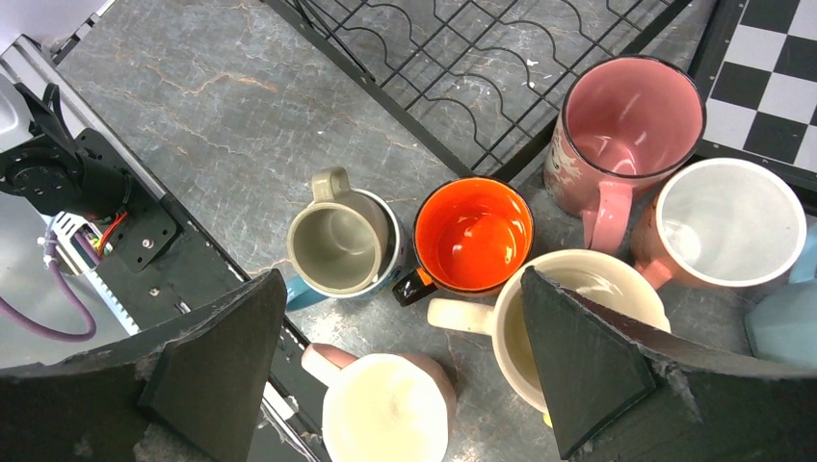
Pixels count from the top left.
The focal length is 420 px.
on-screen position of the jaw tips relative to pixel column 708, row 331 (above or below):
above
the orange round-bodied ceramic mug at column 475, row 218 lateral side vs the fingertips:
right
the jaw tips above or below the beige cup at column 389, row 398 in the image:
above
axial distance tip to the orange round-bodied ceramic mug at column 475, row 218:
0.169 m
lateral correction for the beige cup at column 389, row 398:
0.010 m to the left
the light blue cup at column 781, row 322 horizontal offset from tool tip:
0.247 m to the right
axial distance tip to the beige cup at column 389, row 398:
0.007 m
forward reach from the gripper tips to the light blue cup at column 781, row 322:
0.043 m
